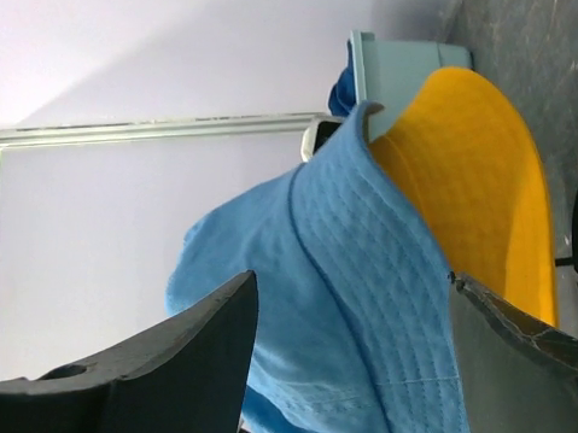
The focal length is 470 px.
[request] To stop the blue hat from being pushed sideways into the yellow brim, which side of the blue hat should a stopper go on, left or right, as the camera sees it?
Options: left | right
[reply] right
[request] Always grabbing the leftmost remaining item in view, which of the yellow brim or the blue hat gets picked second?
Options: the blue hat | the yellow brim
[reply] the yellow brim
